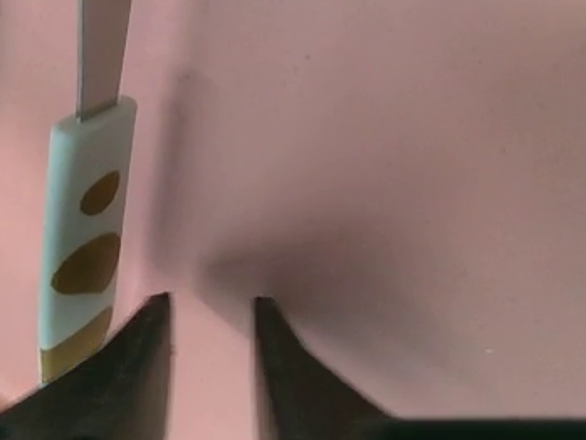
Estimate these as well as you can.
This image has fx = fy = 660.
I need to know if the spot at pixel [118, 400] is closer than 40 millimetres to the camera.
No.

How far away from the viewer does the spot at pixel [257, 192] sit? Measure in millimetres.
Around 139 millimetres.

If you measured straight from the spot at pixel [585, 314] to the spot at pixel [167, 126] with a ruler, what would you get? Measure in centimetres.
Around 9.0 centimetres.

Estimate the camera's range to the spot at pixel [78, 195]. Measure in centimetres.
Around 11.7 centimetres.

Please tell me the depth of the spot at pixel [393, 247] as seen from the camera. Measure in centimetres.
Around 13.4 centimetres.

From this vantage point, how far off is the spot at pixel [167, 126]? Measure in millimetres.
Around 140 millimetres.

